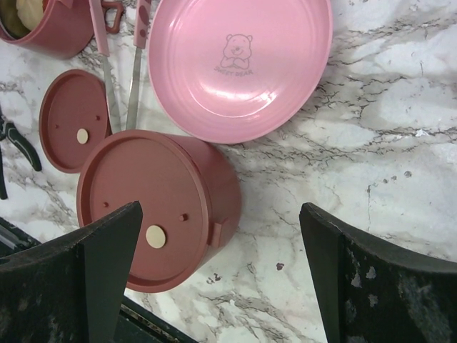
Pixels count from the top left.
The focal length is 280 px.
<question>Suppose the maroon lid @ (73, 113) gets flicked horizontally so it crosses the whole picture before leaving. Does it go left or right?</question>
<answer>right</answer>
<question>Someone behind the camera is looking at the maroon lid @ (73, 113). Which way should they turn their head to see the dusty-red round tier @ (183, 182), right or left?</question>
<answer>right</answer>
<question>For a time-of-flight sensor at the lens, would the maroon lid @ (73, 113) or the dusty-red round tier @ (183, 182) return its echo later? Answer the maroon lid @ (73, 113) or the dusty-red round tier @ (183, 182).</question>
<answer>the maroon lid</answer>
